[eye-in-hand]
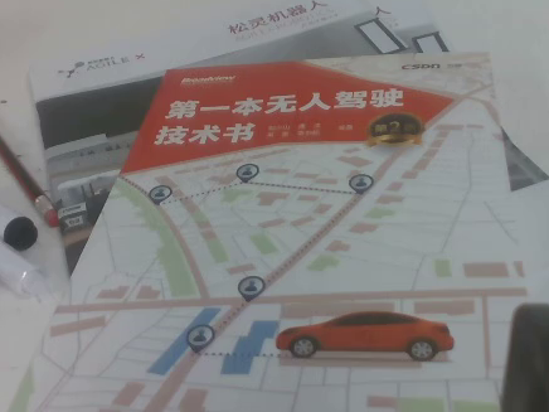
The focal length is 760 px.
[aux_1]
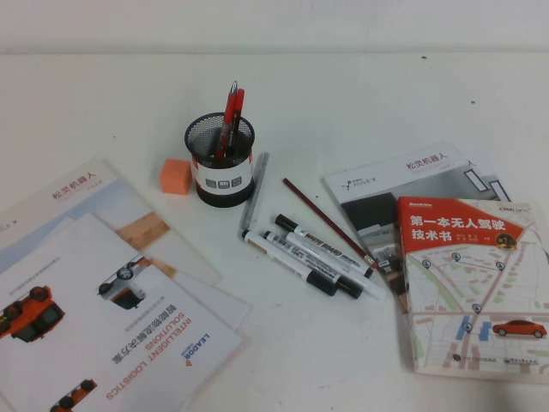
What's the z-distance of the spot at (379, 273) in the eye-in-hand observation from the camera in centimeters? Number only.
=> 29.3
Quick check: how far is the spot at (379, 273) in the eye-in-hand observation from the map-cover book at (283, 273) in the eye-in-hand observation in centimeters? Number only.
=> 3.7
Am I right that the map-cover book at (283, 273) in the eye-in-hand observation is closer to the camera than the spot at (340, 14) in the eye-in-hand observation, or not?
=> Yes.
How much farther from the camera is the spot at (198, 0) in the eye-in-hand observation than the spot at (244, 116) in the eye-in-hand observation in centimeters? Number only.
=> 16.4
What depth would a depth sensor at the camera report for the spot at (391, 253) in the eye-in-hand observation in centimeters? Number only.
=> 30.1
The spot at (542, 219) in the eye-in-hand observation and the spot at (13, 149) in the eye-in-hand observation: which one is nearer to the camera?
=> spot at (542, 219) in the eye-in-hand observation
